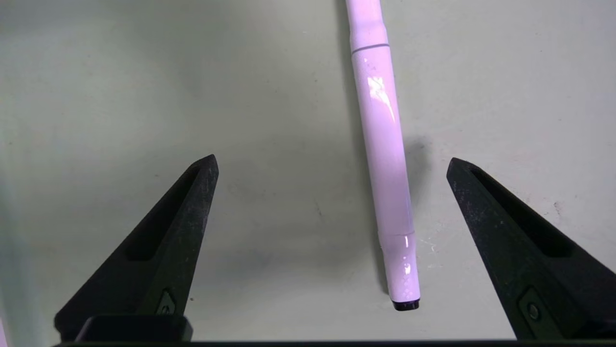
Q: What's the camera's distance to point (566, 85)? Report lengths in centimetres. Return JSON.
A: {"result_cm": 14.1}
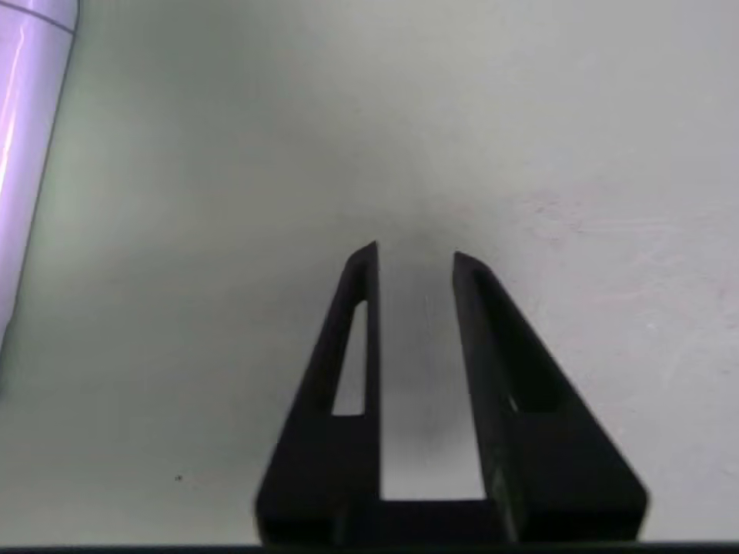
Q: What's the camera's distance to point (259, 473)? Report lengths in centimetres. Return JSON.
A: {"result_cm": 15.3}
